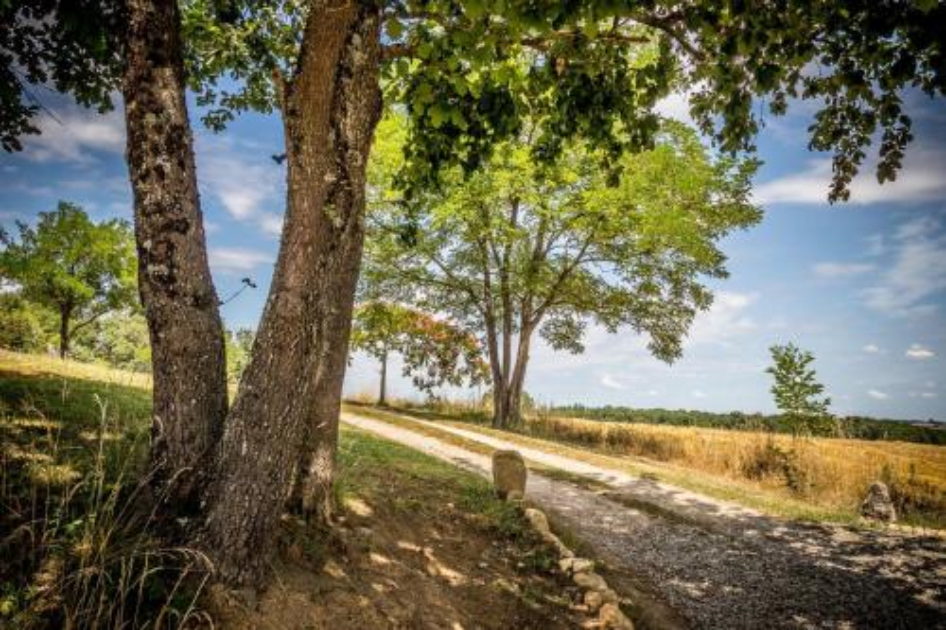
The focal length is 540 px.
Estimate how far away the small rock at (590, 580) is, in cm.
549.2
